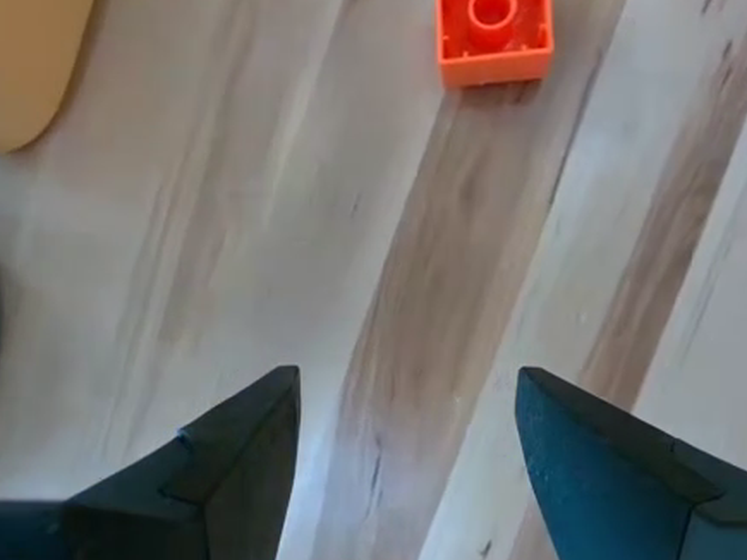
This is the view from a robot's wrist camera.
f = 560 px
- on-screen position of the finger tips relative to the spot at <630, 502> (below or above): above
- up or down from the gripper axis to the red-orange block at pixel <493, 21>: up
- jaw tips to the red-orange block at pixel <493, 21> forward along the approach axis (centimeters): 8.5
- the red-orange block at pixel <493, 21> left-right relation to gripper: right
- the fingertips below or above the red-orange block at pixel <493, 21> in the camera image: below
